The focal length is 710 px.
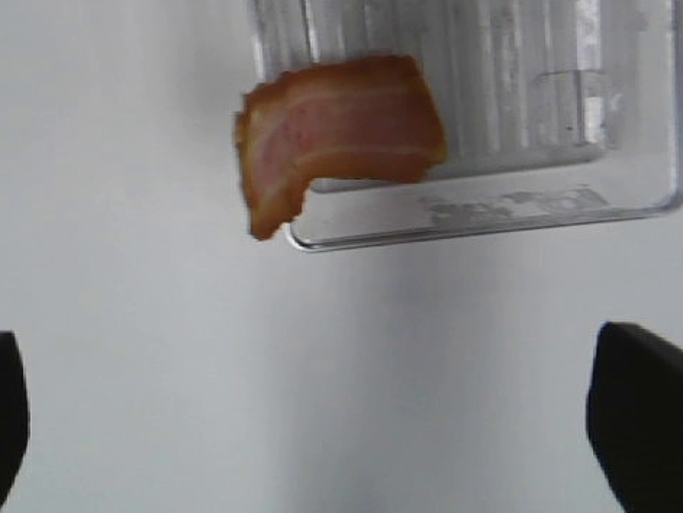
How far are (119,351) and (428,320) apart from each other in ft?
0.431

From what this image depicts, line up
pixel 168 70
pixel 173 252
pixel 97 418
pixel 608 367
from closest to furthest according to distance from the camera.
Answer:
pixel 608 367 < pixel 168 70 < pixel 173 252 < pixel 97 418

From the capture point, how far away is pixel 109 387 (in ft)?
1.021

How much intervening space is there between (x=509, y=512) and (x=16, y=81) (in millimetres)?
277

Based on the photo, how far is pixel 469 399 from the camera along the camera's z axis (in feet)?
1.043

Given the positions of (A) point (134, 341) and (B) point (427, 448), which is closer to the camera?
(A) point (134, 341)

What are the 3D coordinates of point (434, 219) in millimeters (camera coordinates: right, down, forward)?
(33, -13, 253)

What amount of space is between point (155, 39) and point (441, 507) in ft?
0.771

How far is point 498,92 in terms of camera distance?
0.904 ft

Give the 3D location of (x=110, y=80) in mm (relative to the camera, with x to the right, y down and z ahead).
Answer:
(-89, -68, 269)

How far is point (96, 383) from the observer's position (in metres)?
0.310

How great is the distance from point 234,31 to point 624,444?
205mm

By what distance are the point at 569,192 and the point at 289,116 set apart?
11.4 centimetres

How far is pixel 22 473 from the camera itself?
12.72 inches

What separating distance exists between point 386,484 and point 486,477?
0.144 feet

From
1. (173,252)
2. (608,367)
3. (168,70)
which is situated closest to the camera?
(608,367)

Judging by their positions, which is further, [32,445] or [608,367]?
[32,445]

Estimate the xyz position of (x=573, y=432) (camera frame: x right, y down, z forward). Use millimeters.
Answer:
(100, 75, 324)

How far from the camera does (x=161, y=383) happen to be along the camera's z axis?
311 mm

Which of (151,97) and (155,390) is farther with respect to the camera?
(155,390)

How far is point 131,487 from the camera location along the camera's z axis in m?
0.327

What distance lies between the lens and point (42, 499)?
327 millimetres

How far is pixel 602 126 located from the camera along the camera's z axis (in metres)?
0.282
